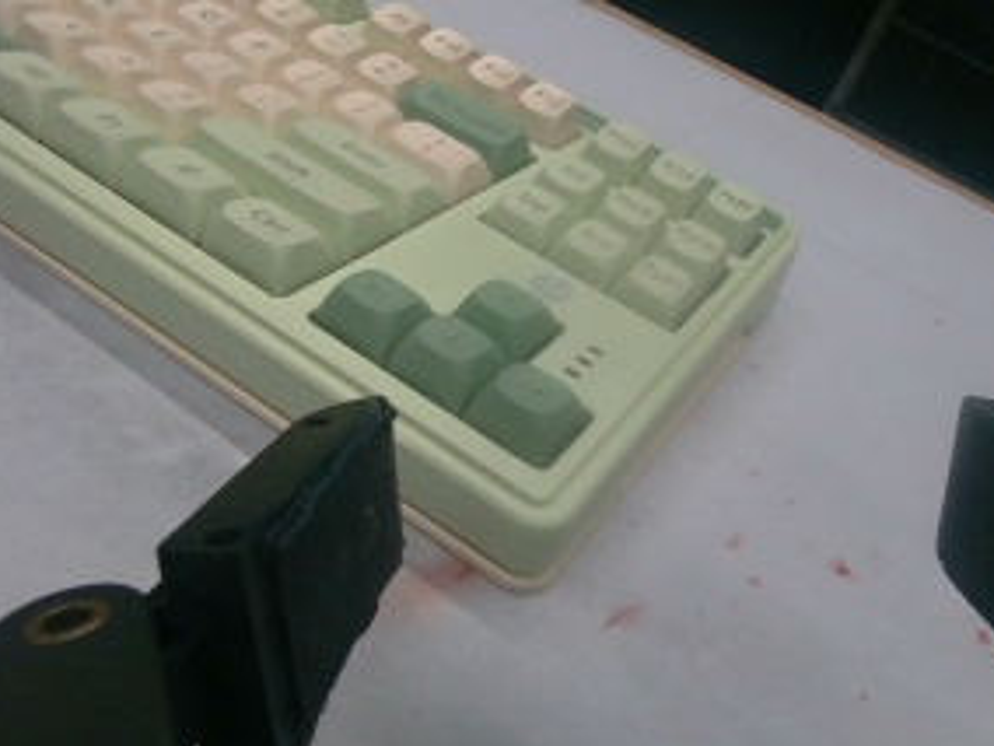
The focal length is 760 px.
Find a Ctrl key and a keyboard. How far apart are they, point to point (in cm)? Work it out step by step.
Ctrl key: at (260, 236), depth ≈ 15.1 cm
Keyboard: at (351, 204), depth ≈ 16.6 cm
Offset in the image plane ≈ 1.7 cm
Depth offset = 16.6 - 15.1 = 1.5 cm
Straight-line distance = √(offset in the image plane² + depth offset²) = √(1.7² + 1.5²) = 2.3 cm
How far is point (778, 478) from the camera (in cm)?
19.5
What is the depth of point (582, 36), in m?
0.41
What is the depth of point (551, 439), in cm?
14.1
